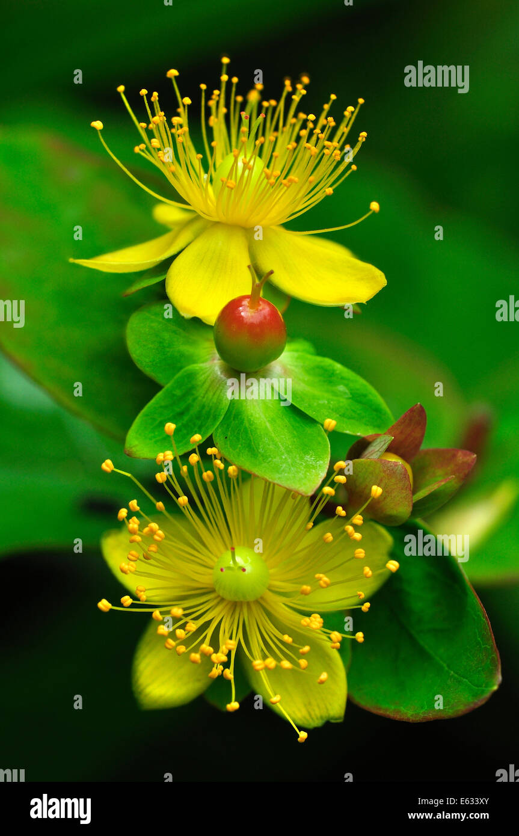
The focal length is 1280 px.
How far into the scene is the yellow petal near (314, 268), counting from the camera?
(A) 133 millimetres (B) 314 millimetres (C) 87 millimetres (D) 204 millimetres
A
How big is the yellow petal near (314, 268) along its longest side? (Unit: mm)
14 millimetres
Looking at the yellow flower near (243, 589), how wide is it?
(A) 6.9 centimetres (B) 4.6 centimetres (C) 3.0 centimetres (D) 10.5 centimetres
C
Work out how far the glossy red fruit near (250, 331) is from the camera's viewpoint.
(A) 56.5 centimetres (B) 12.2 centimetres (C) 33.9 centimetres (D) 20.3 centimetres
B
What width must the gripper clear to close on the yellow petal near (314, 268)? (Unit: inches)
0.3 inches
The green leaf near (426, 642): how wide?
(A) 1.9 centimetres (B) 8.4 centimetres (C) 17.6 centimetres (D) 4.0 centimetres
A
